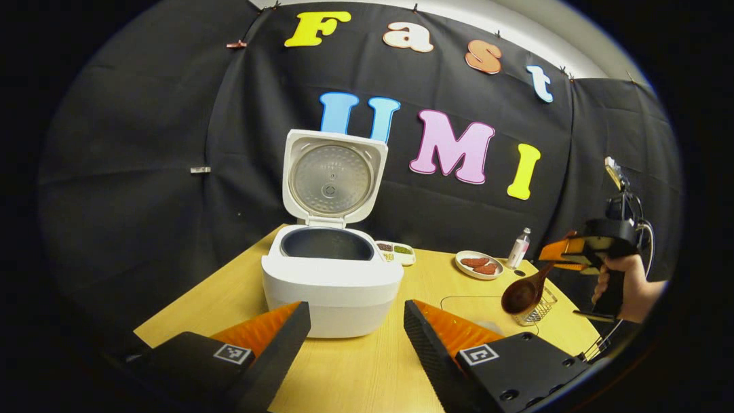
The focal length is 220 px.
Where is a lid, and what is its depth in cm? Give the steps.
Position in the image: (334, 161)
Edges: (283, 175), (379, 184)
Span in the image = sqrt((379 - 283)^2 + (184 - 175)^2) = 96 px
Actual span: about 23.3 cm
Depth = focal length * actual span / span in the image = 220 * 23.3 / 96 = 53.4 cm
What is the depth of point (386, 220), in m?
0.834
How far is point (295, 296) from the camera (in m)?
0.277
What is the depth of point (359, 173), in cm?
51.3
